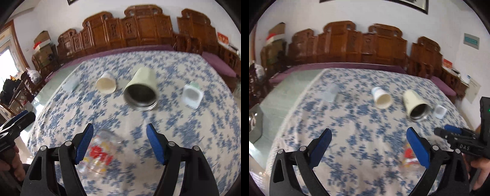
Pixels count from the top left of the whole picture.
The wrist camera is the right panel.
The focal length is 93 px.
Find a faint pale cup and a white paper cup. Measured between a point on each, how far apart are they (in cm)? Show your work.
Faint pale cup: at (331, 94), depth ~ 35.8 cm
White paper cup: at (381, 98), depth ~ 35.2 cm
Gap in the image plane ~ 20.4 cm
Depth gap = 35.8 - 35.2 = 0.6 cm
Straight-line distance = sqrt(gap in the image plane**2 + depth gap**2) = sqrt(20.4**2 + 0.6**2) = 20.4 cm
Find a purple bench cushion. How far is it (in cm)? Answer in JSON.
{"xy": [354, 65], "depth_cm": 110.5}
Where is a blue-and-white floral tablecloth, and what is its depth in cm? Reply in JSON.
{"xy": [363, 123], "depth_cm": 30.7}
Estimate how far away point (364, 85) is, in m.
0.51
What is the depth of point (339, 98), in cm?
39.9
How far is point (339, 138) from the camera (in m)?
0.25
